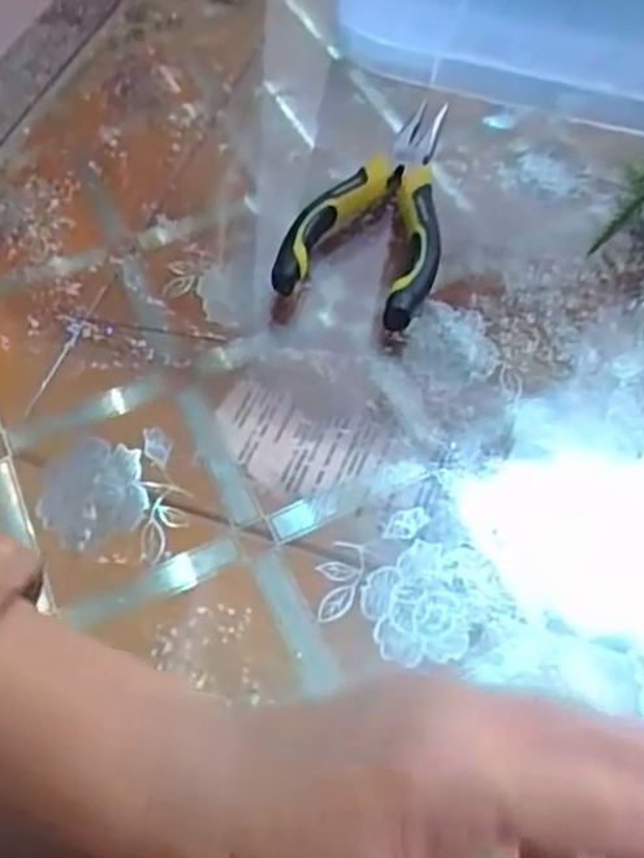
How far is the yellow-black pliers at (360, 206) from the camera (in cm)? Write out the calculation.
Edges: (400, 129), (398, 339)
Real span across the line of sight ~ 10.0 cm
Apparent span = sqrt((400 - 398)**2 + (339 - 129)**2) = 210 px
Focal length ~ 860 px
Depth = focal length * real span / apparent span = 860 * 10.0 / 210 = 41.0 cm
